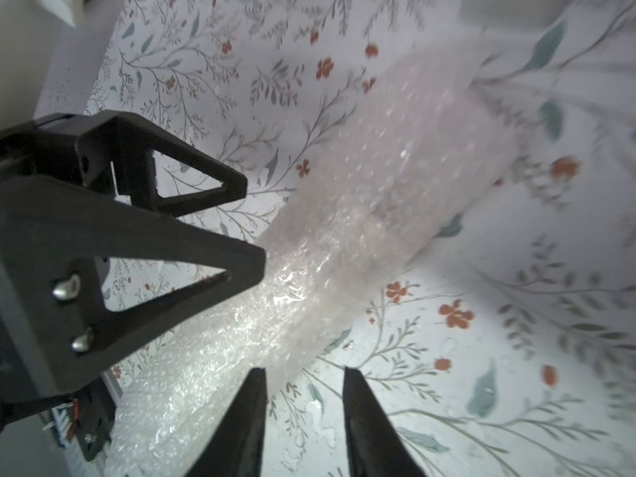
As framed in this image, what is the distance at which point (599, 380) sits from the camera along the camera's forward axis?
0.454 feet

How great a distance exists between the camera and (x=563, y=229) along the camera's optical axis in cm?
14.9

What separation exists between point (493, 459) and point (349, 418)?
0.126 metres

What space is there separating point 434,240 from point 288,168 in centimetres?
12.6

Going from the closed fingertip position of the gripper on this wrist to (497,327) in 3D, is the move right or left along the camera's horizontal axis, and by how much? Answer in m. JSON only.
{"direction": "right", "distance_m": 0.105}

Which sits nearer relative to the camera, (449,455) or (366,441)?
(366,441)

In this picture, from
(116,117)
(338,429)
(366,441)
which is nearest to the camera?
(366,441)

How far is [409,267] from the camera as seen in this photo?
179 mm

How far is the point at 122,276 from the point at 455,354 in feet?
1.178

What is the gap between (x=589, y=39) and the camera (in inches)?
5.94

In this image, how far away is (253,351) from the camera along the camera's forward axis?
15.9 centimetres

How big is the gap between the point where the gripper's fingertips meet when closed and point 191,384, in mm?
109

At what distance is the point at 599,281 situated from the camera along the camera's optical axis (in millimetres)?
141

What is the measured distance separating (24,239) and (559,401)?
0.223 meters

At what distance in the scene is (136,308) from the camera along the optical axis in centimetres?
9.0

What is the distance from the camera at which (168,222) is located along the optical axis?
0.084 meters

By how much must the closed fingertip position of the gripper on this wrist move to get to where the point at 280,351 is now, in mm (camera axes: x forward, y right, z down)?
(66, -19, 15)

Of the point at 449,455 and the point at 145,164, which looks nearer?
the point at 145,164

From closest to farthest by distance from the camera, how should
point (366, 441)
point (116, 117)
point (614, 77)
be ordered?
1. point (366, 441)
2. point (116, 117)
3. point (614, 77)

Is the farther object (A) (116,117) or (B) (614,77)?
(B) (614,77)

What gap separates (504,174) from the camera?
0.162 metres

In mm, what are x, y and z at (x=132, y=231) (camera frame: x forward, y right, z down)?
(74, -54, -2)

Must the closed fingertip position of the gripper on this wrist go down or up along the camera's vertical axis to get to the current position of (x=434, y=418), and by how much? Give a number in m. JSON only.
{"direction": "down", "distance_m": 0.052}

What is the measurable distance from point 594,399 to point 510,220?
0.089 meters

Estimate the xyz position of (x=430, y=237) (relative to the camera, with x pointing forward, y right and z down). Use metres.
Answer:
(0.164, 0.067, -0.001)

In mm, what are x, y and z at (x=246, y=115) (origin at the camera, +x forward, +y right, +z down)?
(254, -70, -112)

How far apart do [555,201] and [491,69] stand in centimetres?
8.4
